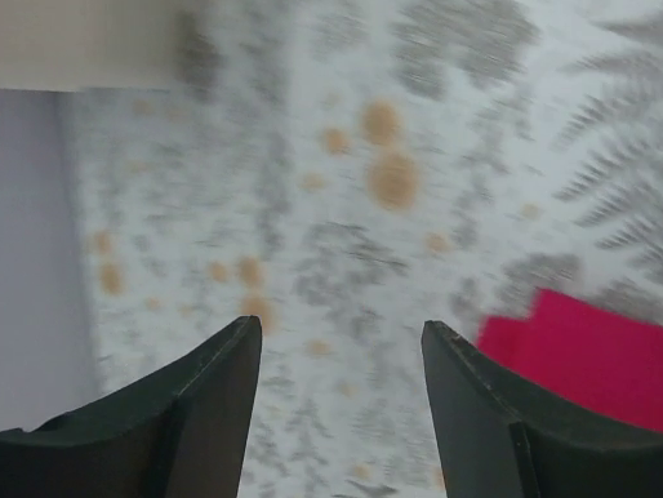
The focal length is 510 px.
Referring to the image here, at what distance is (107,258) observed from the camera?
55.3 centimetres

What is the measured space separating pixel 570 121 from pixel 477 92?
2.32 inches

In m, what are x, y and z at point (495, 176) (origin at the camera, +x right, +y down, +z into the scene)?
(0.105, -0.046, 0.322)

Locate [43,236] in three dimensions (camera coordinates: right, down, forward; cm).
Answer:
(-31.8, -1.3, 56.3)

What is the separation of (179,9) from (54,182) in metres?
0.261

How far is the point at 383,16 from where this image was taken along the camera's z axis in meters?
0.338

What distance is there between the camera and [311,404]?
0.446 meters

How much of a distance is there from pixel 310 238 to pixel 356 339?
9.0 centimetres

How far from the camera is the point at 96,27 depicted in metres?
0.366

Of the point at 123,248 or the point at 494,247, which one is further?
the point at 123,248

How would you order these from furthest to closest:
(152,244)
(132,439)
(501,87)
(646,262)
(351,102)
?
1. (152,244)
2. (351,102)
3. (501,87)
4. (646,262)
5. (132,439)

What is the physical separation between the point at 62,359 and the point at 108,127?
0.948 ft

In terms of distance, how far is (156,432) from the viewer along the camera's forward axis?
7.1 cm

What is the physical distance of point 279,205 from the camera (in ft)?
1.367

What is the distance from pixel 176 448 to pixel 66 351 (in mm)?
612

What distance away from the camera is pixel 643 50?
26.8cm

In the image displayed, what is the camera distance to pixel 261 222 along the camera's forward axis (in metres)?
0.431

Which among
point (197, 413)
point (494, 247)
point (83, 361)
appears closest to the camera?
point (197, 413)

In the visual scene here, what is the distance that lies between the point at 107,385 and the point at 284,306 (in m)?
0.312

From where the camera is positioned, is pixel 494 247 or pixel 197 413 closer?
pixel 197 413

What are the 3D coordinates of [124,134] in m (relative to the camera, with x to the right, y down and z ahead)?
(-0.199, -0.110, 0.495)

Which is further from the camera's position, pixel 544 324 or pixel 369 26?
pixel 369 26

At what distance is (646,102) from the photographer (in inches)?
10.68
